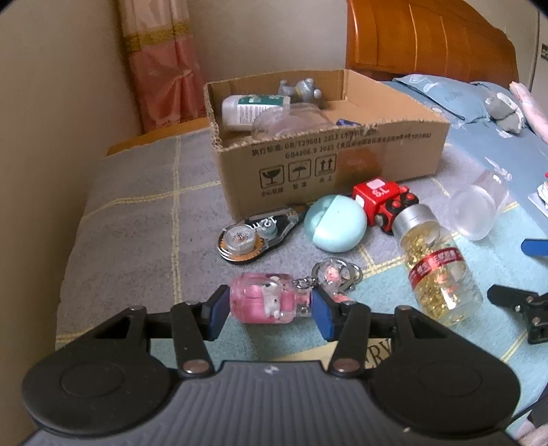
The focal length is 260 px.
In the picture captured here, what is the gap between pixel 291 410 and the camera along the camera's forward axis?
4.4 cm

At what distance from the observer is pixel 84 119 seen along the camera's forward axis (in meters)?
0.37

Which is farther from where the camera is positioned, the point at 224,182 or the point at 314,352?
the point at 224,182

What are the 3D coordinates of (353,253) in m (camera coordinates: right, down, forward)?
(0.068, 0.020, 0.204)

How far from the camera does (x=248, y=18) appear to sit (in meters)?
0.82

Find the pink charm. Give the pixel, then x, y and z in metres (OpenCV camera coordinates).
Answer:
(269,302), at (-0.001, 0.040, 0.138)

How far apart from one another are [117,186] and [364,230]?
29.2 centimetres

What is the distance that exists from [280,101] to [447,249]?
24.9 centimetres

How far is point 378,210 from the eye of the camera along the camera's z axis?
0.21 m

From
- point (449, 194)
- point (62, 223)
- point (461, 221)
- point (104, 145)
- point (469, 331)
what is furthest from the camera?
point (104, 145)

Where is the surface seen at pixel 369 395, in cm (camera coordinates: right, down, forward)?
(2.3, 3.9, 4.8)

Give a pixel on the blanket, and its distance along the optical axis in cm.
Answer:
(137, 220), 23.9 cm

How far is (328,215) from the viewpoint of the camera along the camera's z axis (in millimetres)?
203

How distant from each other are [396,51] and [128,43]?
3.702 feet

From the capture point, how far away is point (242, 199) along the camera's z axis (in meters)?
0.21

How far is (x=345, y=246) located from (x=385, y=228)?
4.8 centimetres

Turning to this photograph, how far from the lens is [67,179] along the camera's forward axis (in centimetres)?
30.5

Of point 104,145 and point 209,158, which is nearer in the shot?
point 209,158

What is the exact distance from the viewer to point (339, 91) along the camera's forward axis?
408mm
